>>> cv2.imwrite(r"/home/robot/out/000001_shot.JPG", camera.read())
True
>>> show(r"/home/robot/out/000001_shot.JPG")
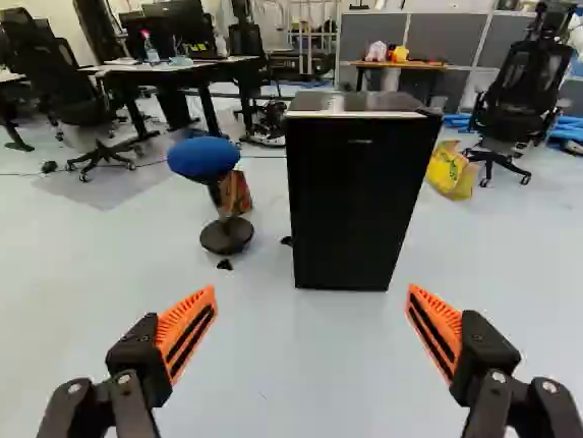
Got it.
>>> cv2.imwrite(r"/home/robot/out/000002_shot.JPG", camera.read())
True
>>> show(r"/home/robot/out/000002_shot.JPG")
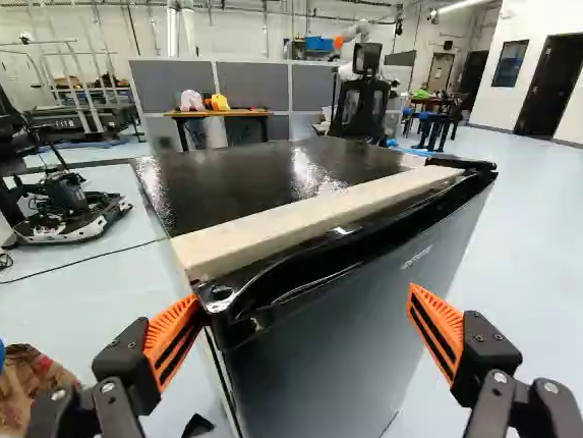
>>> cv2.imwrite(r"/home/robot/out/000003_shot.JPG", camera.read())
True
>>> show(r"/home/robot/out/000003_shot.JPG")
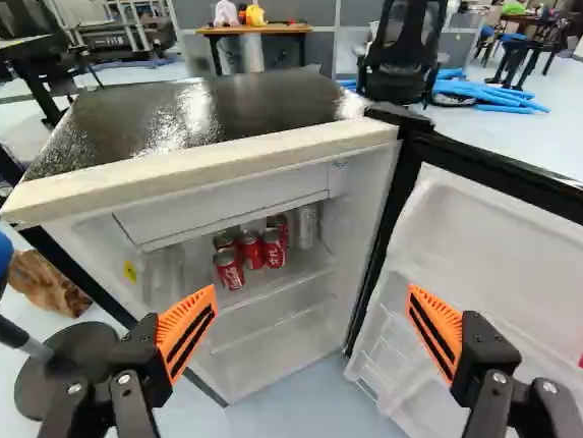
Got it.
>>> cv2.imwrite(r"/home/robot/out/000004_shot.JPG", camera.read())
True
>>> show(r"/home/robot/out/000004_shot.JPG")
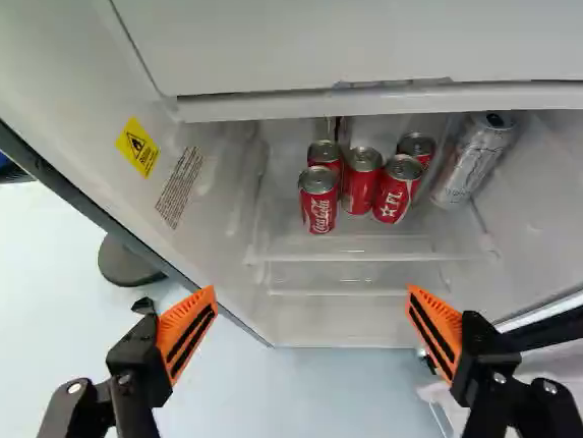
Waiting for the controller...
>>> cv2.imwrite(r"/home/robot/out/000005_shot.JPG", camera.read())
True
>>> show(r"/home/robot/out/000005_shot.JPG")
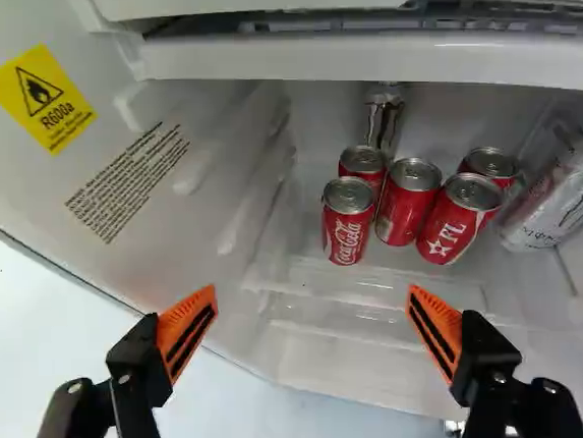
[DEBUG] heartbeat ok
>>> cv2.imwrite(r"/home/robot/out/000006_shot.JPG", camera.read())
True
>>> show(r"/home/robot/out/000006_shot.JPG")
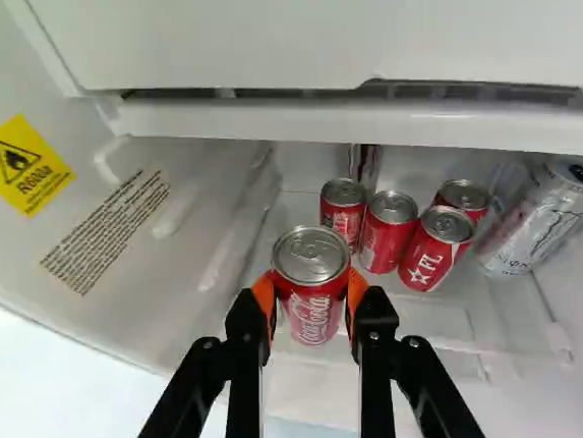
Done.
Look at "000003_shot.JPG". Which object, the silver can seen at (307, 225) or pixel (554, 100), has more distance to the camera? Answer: Pixel (554, 100)
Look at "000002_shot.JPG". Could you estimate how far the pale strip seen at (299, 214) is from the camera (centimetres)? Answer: 23 cm
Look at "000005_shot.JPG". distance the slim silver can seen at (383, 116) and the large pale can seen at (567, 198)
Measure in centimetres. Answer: 21 cm
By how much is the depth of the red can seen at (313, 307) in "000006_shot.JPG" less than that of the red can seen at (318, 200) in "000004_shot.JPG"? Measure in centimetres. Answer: 18 cm
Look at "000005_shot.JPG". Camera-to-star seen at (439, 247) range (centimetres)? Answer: 27 cm
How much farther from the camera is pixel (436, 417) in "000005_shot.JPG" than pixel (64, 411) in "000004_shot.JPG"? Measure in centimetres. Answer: 37 cm
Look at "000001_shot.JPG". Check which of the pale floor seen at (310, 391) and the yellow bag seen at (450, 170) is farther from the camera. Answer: The yellow bag
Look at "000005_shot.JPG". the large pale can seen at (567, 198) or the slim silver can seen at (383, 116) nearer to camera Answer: The large pale can
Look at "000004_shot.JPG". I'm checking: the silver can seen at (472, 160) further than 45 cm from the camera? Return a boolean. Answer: False
